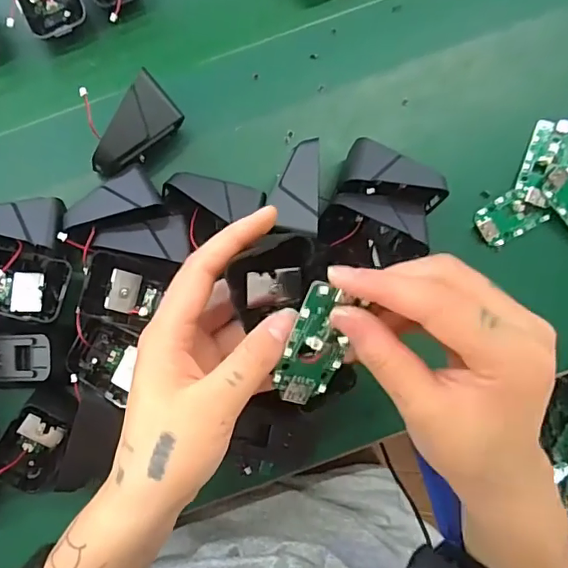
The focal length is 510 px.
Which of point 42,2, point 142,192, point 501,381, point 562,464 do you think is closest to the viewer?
point 501,381

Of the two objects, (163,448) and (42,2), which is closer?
(163,448)

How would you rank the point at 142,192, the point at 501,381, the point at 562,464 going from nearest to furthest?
the point at 501,381, the point at 142,192, the point at 562,464

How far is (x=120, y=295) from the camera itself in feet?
1.074

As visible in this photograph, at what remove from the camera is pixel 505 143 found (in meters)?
0.407

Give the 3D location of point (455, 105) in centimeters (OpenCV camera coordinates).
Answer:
(11.8, -12.8, 40.4)

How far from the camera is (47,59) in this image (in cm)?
37.4

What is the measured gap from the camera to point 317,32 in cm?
39.2

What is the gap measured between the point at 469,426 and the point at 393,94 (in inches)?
10.02

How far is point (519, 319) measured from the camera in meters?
0.228

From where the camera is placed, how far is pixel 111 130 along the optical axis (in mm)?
316

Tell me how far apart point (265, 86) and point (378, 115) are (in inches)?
3.32

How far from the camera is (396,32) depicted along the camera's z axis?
39.8 centimetres

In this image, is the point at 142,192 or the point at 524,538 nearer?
the point at 524,538

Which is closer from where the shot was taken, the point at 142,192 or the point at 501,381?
the point at 501,381

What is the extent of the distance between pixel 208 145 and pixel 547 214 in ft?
0.805

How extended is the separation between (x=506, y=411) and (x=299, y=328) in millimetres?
91

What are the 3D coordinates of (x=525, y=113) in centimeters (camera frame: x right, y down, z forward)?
(16.7, -12.1, 41.0)

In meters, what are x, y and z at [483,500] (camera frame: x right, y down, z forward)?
(0.093, 0.106, 0.262)

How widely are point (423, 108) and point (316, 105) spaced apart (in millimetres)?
78

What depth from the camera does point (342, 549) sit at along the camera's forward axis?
15.35 inches

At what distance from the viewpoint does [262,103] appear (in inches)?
14.99
